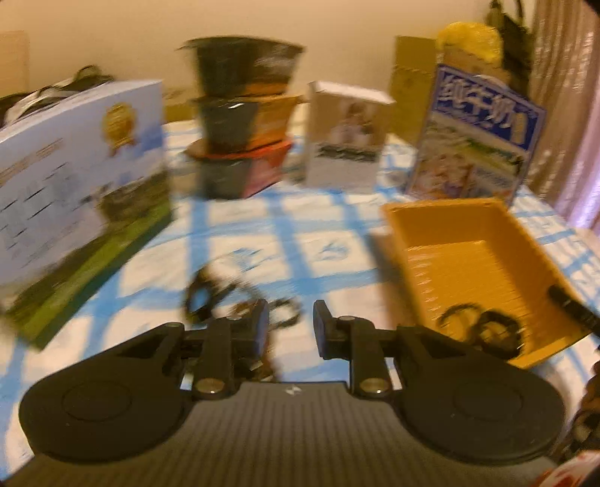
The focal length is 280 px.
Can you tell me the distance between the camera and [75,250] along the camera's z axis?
0.222m

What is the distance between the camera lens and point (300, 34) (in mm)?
952

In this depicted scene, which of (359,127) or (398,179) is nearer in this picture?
(359,127)

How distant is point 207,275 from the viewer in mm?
276

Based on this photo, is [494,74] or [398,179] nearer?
[398,179]

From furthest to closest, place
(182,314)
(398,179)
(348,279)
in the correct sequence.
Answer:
(398,179)
(348,279)
(182,314)

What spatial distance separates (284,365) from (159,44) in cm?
118.8

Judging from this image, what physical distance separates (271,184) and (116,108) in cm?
31.1

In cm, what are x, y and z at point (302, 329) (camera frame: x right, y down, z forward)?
(1.0, 9.1, 26.4)

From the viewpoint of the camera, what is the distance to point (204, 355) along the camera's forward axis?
7.3 centimetres

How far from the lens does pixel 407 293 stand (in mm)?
315

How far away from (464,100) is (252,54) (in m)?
0.364

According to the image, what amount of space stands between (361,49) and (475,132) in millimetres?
923

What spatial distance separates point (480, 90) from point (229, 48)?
416 mm

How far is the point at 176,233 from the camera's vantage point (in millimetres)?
359

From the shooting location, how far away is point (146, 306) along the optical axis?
258 millimetres

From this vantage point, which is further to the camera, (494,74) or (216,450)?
(494,74)

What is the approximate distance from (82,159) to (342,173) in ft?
1.320

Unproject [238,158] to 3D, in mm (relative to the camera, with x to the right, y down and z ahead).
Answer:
(-77, -115, 390)

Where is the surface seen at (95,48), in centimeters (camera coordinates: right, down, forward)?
(-80.5, -77.2, 72.4)

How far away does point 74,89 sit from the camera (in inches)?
27.82

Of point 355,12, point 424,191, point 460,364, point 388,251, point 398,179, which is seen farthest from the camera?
point 355,12

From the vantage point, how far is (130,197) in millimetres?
284
